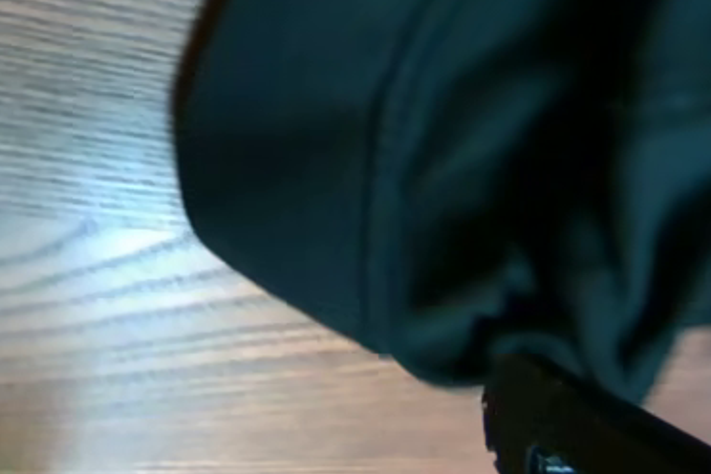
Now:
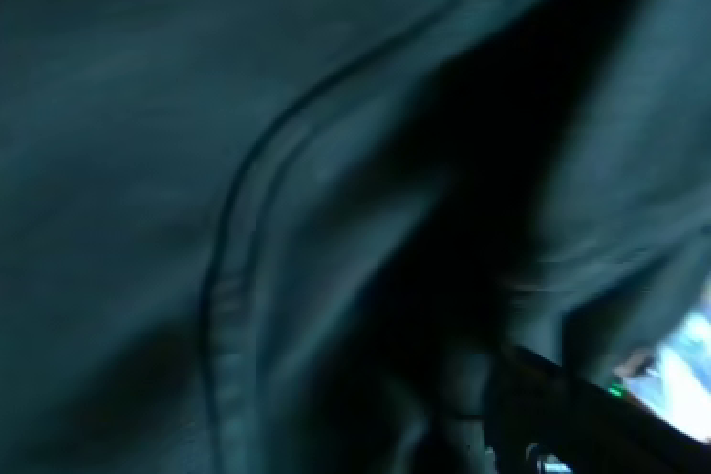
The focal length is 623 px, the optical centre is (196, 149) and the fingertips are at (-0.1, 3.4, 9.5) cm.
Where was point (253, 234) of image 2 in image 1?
[422, 55]
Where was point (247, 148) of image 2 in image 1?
out of view
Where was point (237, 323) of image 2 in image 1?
[399, 119]
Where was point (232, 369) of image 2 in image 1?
[389, 146]
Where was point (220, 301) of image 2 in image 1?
[391, 97]
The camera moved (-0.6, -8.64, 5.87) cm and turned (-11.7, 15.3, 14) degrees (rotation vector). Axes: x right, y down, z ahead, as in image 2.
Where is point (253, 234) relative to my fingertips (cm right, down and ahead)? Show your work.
In image 1: (422, 55)
Lens distortion: small
Without the rotation = (422, 55) rotated by (11.7, -15.3, -14) degrees = (211, -105)
Disparity in y = -105 - 234 = -339 px
Pixels from centre = -105 - 149 = -254 px
Depth = (focal length · move down - pixels from centre · move ahead) / disparity = (623 · (-8.64) - (-254) · 5.87) / (-339) = (-5382.72 - (-1490.98)) / (-339) = -3891.74 / (-339) = 11.5 cm
Right of the camera = (x - centre x) · depth / focal length = (253 - 196) · 11.5 / 623 = 1.1 cm
Down from the camera = (y - centre y) · depth / focal length = (234 - 149) · 11.5 / 623 = 1.6 cm
Offset = (right, down, depth) - fingertips = (1.1, 1.6, 11.5) - (-0.1, 3.4, 9.5) = (1.2, -1.8, 2.0) cm
Between the fingers? no
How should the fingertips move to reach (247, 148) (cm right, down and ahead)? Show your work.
In image 1: out of view, so can't triangulate
Depth ≈ 9.7 cm
Right of the camera = (x - centre x) · depth / focal length = (247 - 196) · 9.7 / 623 = 0.8 cm
Down from the camera = (y - centre y) · depth / focal length = (148 - 149) · 9.7 / 623 = 0.0 cm
Offset = (right, down, depth) - fingertips = (0.8, 0.0, 9.7) - (-0.1, 3.4, 9.5) = (0.9, -3.4, 0.2) cm
Between the fingers? no
